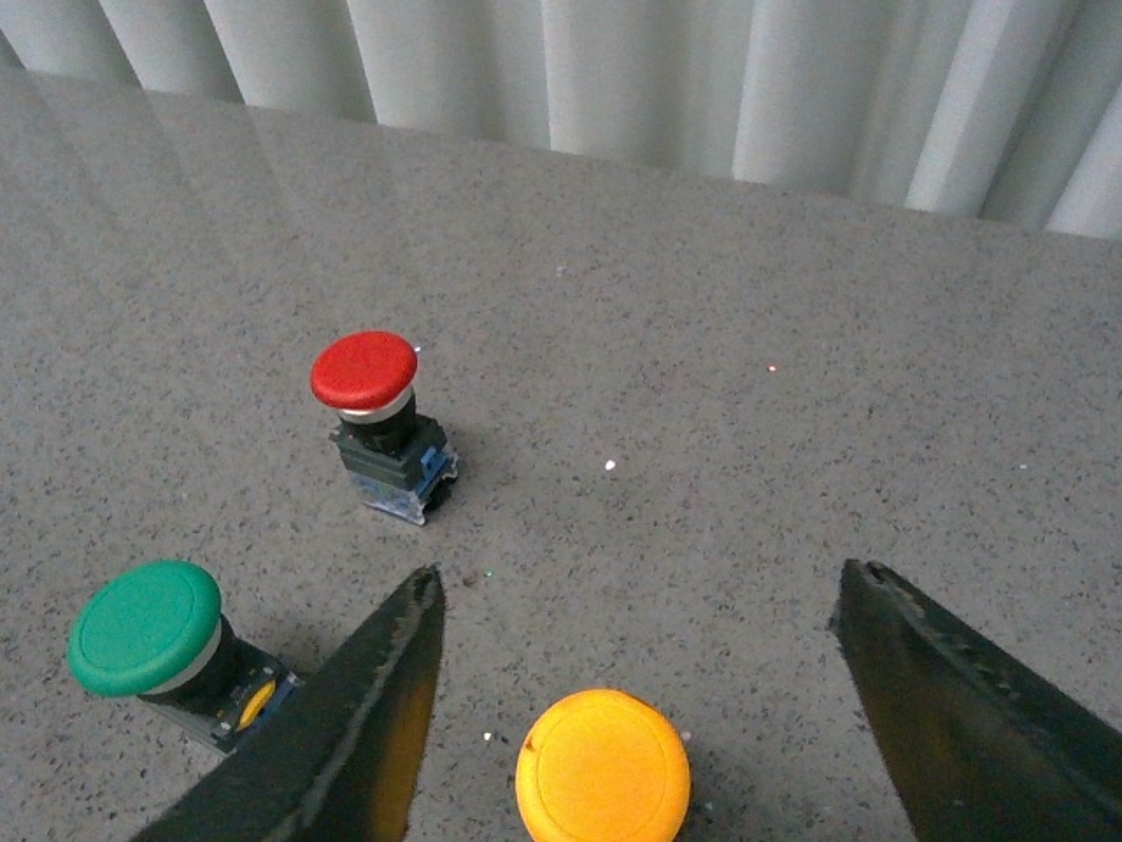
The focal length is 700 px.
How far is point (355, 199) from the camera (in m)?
0.487
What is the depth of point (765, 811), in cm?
21.1
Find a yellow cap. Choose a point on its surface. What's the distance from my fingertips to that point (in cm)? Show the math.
Where the fingertips would meet: pixel (616, 586), depth: about 10.0 cm
Yellow cap: pixel (605, 769), depth: about 14.9 cm
Ahead = object depth - fingertip depth = 14.9 - 10.0 = 4.9 cm
Right of the fingertips: about 0.2 cm
Down from the fingertips: about 5.0 cm
Distance = sqrt(ahead^2 + right^2 + down^2) = sqrt(4.9^2 + 0.2^2 + 5.0^2) = 7.0 cm
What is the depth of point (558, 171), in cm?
49.1
